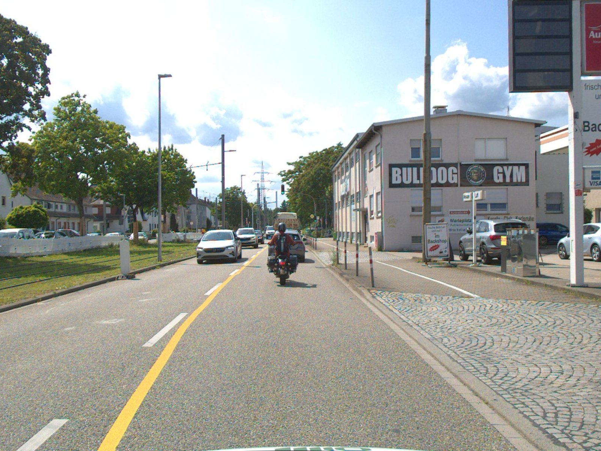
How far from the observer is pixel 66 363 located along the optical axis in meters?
6.70

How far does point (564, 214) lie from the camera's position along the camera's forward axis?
1881 inches

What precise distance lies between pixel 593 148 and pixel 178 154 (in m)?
68.8

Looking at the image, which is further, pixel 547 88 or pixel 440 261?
pixel 440 261

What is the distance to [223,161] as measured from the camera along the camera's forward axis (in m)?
57.7

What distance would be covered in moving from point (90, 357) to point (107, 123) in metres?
42.7

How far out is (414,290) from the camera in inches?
547

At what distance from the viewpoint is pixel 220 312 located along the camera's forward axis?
10.7m

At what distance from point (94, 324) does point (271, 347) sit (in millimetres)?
3273

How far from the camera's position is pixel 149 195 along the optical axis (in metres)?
61.0

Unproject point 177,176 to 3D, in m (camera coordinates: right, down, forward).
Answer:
(-15.59, -5.90, 76.64)

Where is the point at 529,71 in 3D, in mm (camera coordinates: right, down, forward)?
(5027, -3217, 13392)

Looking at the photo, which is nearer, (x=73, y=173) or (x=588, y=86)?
(x=588, y=86)

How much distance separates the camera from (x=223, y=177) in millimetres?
57600

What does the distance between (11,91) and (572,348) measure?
2835 cm

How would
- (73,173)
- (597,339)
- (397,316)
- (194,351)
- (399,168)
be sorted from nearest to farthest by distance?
(194,351) < (597,339) < (397,316) < (399,168) < (73,173)

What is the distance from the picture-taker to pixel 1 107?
28026 mm

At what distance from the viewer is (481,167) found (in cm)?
3759

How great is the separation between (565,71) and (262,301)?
8163mm

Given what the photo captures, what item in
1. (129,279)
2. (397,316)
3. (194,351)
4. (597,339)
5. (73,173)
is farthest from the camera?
(73,173)

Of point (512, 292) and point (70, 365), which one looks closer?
point (70, 365)

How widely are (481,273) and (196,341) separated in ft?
38.9

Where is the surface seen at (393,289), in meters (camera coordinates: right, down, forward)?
(2.14, 1.42, 14.08)
